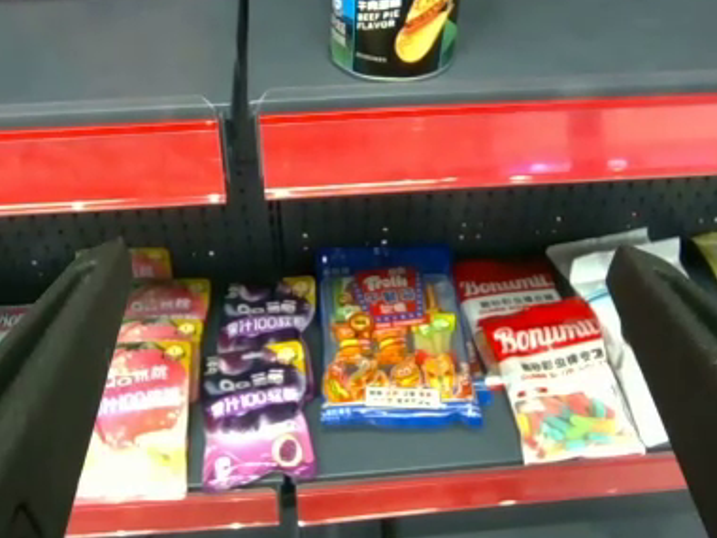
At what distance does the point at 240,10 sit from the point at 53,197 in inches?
6.69

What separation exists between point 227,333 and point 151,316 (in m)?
0.092

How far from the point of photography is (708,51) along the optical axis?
1.067 feet

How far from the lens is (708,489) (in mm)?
99

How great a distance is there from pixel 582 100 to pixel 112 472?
518 millimetres

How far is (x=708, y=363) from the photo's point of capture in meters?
0.097

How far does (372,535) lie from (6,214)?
80.3 centimetres

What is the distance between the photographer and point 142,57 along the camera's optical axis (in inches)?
12.83

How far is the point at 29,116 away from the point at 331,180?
0.144 m

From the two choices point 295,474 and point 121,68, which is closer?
point 121,68

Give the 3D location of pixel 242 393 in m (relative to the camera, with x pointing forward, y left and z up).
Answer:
(0.629, 0.120, -0.132)

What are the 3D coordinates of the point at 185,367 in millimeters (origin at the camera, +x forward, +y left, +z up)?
(625, 179, -104)

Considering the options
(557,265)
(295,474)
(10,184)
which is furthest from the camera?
(557,265)

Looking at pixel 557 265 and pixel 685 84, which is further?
pixel 557 265

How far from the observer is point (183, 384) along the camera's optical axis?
61.5 cm

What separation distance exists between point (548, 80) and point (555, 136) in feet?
0.090

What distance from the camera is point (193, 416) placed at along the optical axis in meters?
0.618

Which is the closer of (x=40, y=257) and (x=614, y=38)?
(x=614, y=38)

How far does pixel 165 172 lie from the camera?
28.9 centimetres

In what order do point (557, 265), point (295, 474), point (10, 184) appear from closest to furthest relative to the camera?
point (10, 184), point (295, 474), point (557, 265)

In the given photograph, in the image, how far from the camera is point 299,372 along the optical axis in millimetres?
650

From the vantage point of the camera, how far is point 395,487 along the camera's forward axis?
1.944 feet

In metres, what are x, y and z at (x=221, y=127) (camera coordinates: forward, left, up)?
(0.287, 0.064, 0.066)
